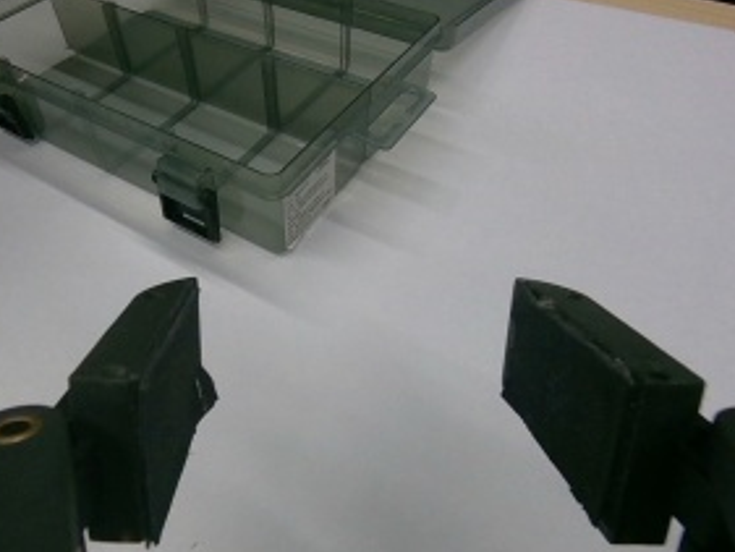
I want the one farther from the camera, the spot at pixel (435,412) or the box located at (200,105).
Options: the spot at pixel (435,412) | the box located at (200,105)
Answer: the box located at (200,105)
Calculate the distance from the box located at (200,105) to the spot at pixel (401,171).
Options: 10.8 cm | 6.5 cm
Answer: 10.8 cm
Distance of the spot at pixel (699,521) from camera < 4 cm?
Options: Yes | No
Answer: No
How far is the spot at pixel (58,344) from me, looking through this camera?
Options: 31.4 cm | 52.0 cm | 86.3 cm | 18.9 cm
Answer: 18.9 cm
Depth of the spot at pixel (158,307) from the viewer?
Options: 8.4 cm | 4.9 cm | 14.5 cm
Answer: 8.4 cm
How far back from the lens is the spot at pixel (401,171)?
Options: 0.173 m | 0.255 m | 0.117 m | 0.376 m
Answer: 0.255 m
